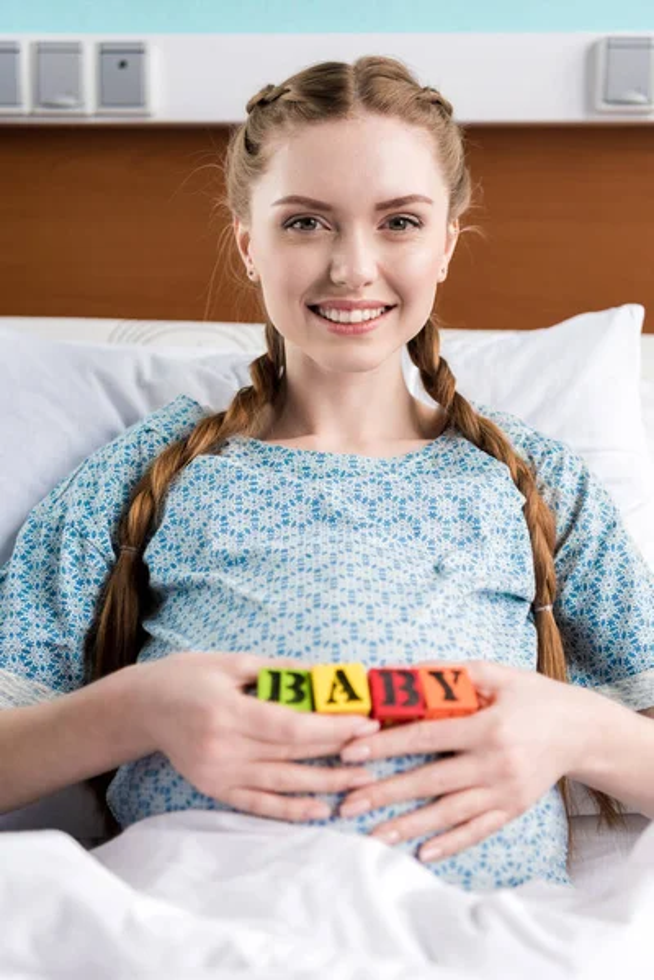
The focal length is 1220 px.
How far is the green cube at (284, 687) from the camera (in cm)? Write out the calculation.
Edges: (254, 691), (312, 691)
True span ≈ 4.1 cm
Apparent span = 312 - 254 = 58 px
Depth = focal length × true span / apparent span = 1220 × 4.1 / 58 = 86.2 cm
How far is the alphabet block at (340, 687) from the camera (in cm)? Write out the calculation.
Edges: (312, 690), (369, 691)
True span ≈ 4.0 cm
Apparent span = √((369 - 312)² + (691 - 690)²) = 57 px
Depth = focal length × true span / apparent span = 1220 × 4.0 / 57 = 85.6 cm
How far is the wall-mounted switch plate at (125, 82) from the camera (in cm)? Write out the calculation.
Edges: (121, 42), (121, 113)
True span ≈ 10.5 cm
Apparent span = 113 - 42 = 71 px
Depth = focal length × true span / apparent span = 1220 × 10.5 / 71 = 180.4 cm
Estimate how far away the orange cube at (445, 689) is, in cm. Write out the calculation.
Edges: (422, 693), (477, 693)
True span ≈ 3.9 cm
Apparent span = 477 - 422 = 55 px
Depth = focal length × true span / apparent span = 1220 × 3.9 / 55 = 86.5 cm
